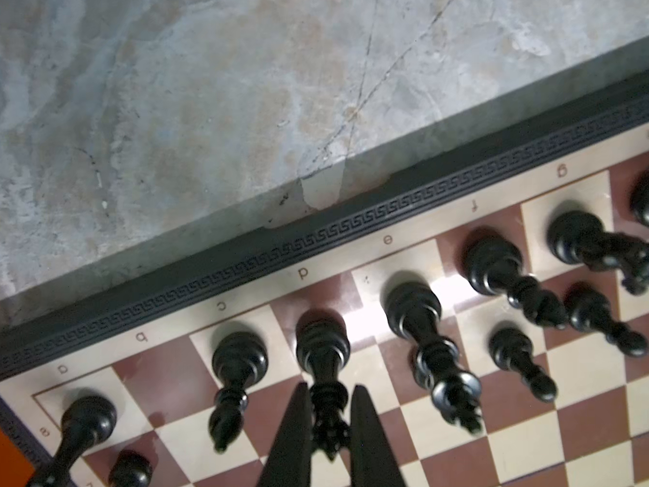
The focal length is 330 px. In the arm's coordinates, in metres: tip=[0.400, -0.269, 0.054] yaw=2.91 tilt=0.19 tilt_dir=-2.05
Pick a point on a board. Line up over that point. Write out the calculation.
Board: pixel (636, 426)
Where the gripper would land: (323, 401)
Error right in the image ≈ 0.144 m
Error up in the image ≈ -0.052 m
Image right, in the arm's axes = (cos(yaw), sin(yaw)) = (cos(2.91), sin(2.91)) = (-0.973, 0.230)
Image up, in the arm's axes = (-sin(yaw), cos(yaw)) = (-0.230, -0.973)
Move = error right × image right + error up × image up = 0.144 × (-0.973, 0.230) + (-0.052) × (-0.230, -0.973) = (-0.128, 0.084) m
Target = tip + move = (0.400, -0.269) + (-0.128, 0.084) = (0.272, -0.185) m
Distance to move = √((-0.128)² + 0.084²) = 0.153 m
Lined up before the move (within 0.02 m)? 0.153 ≥ 0.02, so no
